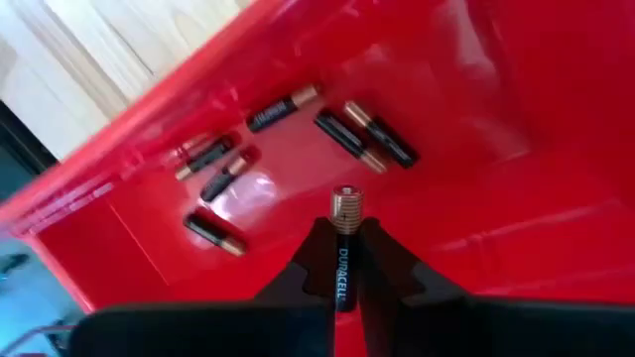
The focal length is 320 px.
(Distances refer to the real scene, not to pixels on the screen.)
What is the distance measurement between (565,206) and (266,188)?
151 millimetres

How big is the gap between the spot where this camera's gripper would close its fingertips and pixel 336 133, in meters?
0.064

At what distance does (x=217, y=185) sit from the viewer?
19.3 centimetres

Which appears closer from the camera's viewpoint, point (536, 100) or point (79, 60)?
point (536, 100)

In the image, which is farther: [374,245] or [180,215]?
[180,215]

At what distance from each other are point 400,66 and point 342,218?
0.086m

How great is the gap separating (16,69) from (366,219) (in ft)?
0.857

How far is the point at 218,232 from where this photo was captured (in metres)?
0.211

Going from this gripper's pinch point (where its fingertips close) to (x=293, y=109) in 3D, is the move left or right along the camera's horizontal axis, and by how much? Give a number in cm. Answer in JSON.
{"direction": "left", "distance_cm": 2.2}

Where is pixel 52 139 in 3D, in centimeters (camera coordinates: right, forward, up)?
(-19.1, 23.2, 2.7)

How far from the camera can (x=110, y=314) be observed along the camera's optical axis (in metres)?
0.034

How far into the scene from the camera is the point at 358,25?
145mm

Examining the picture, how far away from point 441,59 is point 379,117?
3.7 cm

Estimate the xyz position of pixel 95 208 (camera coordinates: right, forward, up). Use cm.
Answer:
(-15.2, 22.2, -2.2)

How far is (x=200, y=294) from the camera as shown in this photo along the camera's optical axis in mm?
238

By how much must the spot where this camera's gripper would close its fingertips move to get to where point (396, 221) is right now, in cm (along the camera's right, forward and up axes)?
(3.3, 6.5, -0.6)

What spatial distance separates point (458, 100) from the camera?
0.145 m

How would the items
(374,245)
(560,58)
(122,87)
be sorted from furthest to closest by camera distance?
(122,87) > (560,58) > (374,245)

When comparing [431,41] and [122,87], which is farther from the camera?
[122,87]

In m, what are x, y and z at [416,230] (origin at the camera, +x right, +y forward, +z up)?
(0.054, 0.172, -0.029)

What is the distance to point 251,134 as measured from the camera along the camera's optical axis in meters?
0.181

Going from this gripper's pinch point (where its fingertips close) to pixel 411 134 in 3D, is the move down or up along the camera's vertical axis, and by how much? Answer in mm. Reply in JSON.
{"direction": "up", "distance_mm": 39}

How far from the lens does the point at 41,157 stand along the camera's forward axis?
0.784 feet

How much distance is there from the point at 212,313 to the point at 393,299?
4.2cm

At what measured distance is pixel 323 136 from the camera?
169 mm

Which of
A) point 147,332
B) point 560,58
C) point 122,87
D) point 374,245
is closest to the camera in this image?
point 147,332

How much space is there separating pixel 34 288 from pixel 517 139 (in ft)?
6.955
